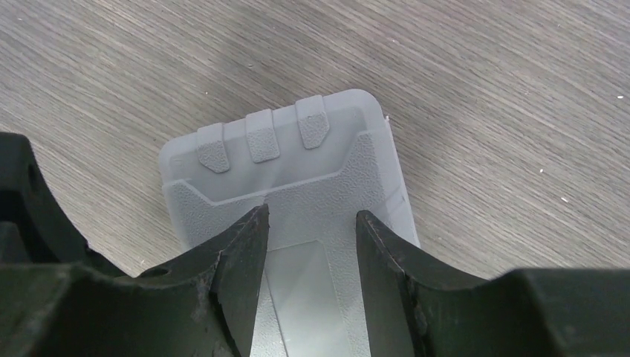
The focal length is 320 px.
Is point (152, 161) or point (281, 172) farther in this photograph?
point (152, 161)

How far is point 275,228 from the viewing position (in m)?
0.15

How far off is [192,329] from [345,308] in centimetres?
10.5

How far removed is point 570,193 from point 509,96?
0.207 feet

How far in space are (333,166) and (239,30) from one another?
0.332 ft

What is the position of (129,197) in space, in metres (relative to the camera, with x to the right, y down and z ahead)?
(-0.116, 0.011, 0.198)

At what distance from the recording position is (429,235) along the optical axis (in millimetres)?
184

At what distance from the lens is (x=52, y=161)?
0.20 metres

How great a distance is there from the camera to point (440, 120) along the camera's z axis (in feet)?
0.58

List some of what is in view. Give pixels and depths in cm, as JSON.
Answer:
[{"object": "tool kit", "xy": [297, 160], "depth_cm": 14.8}]

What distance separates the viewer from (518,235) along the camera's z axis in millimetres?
180

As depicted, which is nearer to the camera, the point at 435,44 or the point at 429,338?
the point at 429,338

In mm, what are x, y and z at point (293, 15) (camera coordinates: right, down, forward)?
(-13, -92, 179)

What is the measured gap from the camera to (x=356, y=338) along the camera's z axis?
0.507 feet

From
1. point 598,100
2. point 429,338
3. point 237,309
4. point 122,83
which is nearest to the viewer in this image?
point 429,338

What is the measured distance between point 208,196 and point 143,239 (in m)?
0.08

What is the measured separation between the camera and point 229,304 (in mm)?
86

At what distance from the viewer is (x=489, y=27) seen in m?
0.17
